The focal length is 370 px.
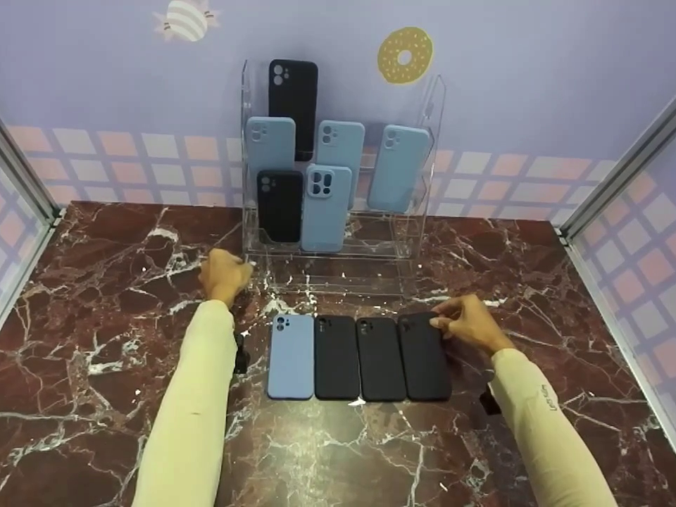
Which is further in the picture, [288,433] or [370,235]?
[370,235]

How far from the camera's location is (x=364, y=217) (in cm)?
85.5

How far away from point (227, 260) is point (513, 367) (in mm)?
436

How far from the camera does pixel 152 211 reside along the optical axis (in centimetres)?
79.0

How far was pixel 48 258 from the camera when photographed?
2.228 ft

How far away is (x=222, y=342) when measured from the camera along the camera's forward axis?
0.444 metres

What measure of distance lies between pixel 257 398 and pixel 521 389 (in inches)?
14.96

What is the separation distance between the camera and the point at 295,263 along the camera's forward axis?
74.9cm

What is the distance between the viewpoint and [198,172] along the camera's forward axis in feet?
2.454

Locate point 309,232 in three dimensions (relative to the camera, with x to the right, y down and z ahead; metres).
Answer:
(-0.051, -0.037, 0.655)

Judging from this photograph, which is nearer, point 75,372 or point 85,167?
point 75,372

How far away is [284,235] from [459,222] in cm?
45.1

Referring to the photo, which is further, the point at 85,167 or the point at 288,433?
the point at 85,167

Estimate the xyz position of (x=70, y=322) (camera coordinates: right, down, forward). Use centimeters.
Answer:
(-45.9, 11.9, 60.7)

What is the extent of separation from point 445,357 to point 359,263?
0.247 meters

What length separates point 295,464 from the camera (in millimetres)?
524

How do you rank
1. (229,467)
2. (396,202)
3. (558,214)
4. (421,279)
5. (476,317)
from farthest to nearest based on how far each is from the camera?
(558,214) → (421,279) → (396,202) → (476,317) → (229,467)

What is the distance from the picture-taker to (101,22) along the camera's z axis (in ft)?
1.744

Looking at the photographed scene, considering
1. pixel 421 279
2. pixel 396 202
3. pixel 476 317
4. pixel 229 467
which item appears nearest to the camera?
pixel 229 467

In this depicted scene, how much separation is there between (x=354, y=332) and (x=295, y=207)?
0.245 metres

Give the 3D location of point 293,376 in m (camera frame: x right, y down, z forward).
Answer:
(-0.073, 0.201, 0.596)

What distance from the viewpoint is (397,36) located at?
22.90 inches

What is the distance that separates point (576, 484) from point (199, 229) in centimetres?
73.0
